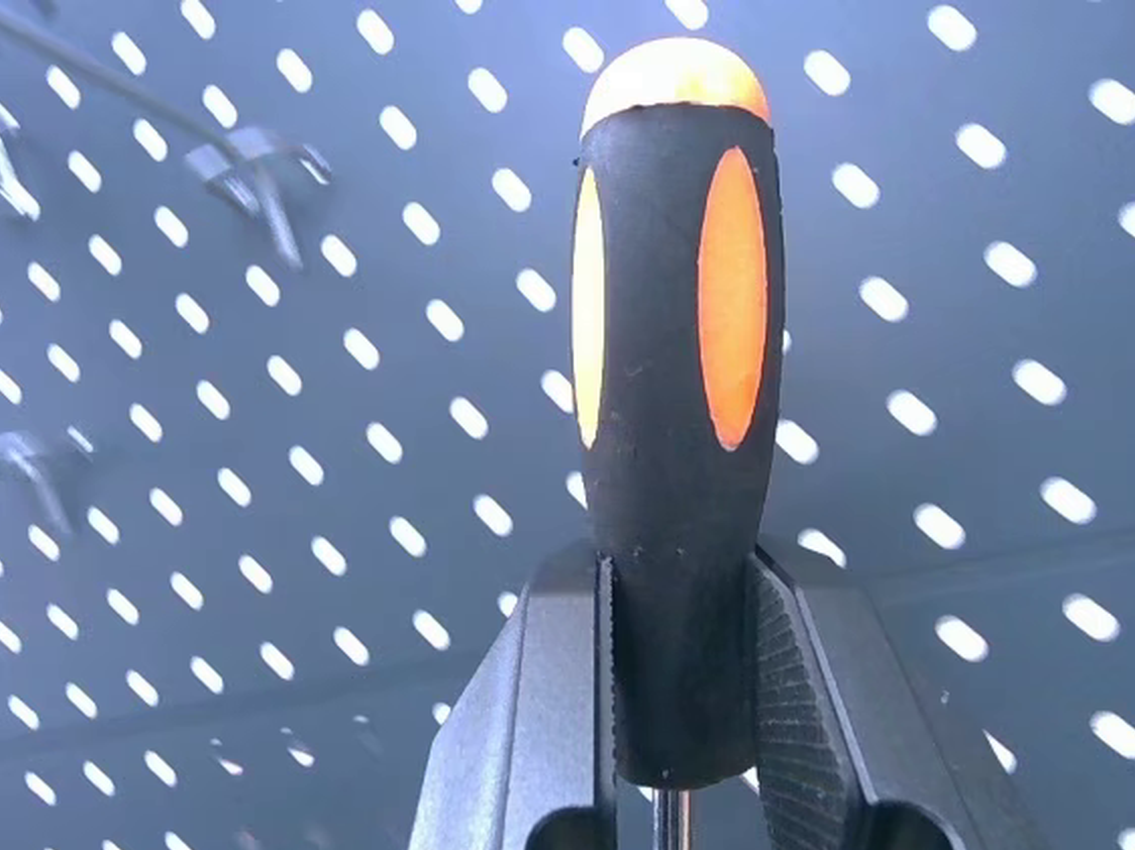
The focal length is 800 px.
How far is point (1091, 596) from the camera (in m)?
0.16
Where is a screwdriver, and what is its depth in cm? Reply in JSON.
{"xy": [679, 251], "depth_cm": 7.8}
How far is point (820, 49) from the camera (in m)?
0.17
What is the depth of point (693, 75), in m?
0.08
